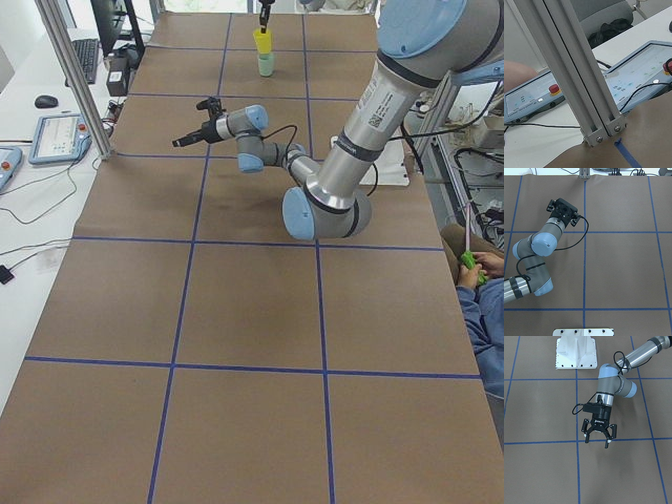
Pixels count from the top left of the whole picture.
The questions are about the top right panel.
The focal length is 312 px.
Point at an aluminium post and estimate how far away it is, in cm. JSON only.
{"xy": [586, 91], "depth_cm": 44.4}
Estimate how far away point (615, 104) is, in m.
0.462
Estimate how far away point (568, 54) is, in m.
0.418
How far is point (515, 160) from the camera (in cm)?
71.8
